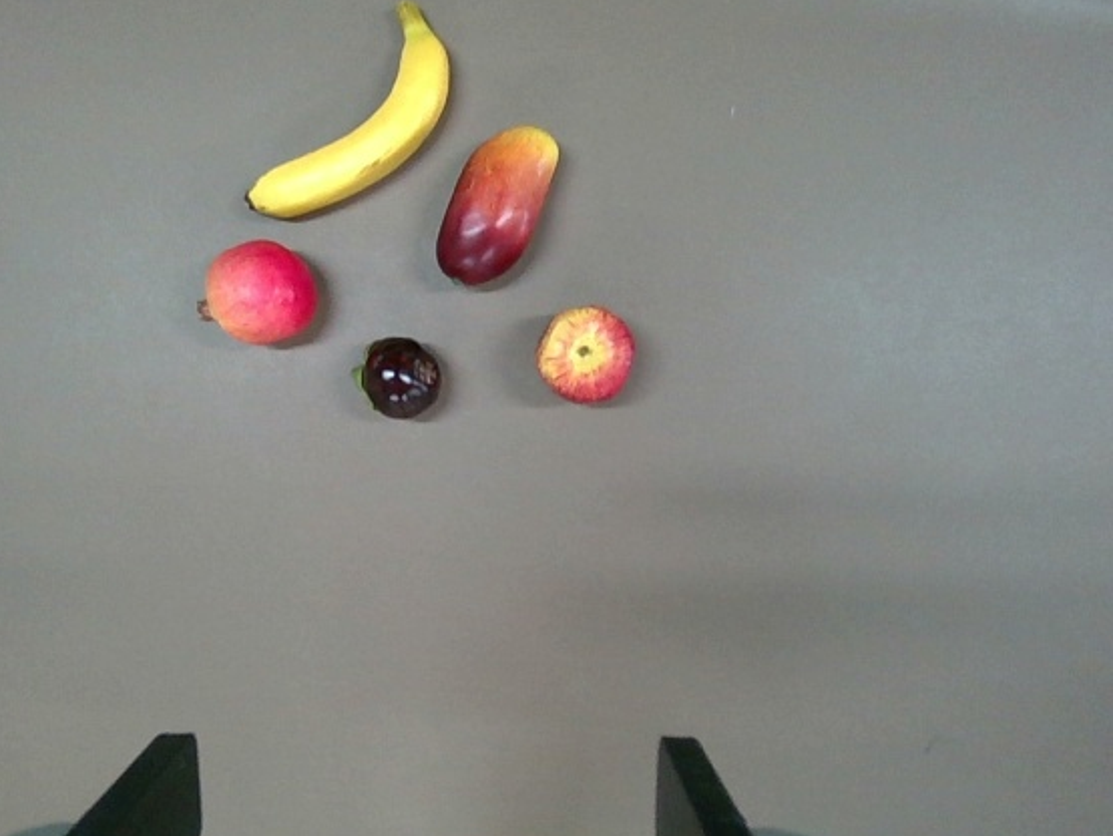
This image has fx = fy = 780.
A gripper closing on the small red-and-yellow apple at x=587, y=342 needs an opening of about 6.5 centimetres.
The vector from the banana at x=342, y=167 to the mango-like fruit at x=503, y=183 has a length of 12.0 centimetres.
The depth of the small red-and-yellow apple at x=587, y=342 is 54.6 centimetres.
